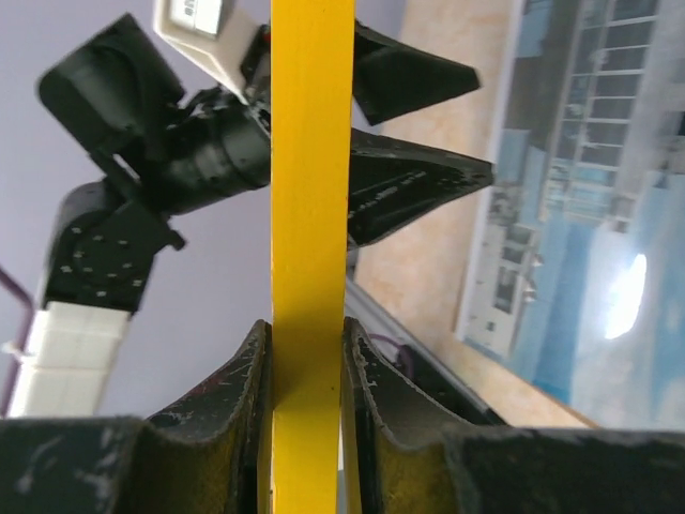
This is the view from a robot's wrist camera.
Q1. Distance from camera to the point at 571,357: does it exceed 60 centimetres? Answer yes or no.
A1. No.

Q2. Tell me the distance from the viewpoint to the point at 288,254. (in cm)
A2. 11.1 centimetres.

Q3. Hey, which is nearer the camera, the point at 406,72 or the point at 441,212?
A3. The point at 406,72.

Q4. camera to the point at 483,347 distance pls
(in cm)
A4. 50.1 centimetres.

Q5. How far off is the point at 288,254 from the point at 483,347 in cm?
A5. 43.4 centimetres.

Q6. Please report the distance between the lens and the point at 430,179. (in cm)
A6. 23.2 centimetres.

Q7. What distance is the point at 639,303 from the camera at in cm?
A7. 35.7 centimetres.

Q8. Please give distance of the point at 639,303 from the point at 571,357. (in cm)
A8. 7.8 centimetres.

